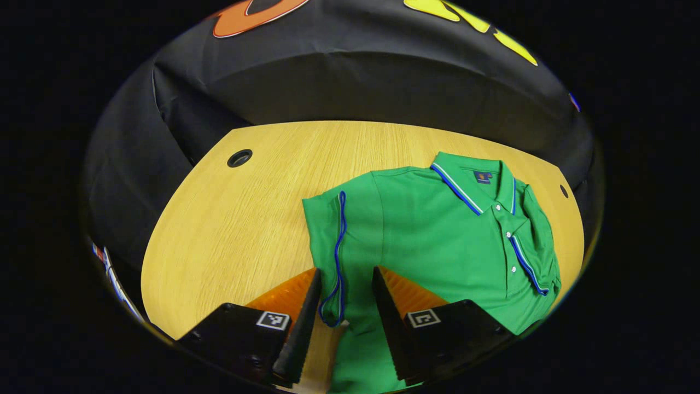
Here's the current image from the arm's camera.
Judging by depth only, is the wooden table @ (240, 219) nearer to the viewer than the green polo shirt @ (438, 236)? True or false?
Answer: false
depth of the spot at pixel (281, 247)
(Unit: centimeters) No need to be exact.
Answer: approximately 16 centimeters
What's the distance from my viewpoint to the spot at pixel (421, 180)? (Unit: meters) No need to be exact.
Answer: approximately 0.21 meters
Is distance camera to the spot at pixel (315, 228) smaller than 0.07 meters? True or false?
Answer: false
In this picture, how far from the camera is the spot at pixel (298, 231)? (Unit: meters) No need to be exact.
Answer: approximately 0.18 meters
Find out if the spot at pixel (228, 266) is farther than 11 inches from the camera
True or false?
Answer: false
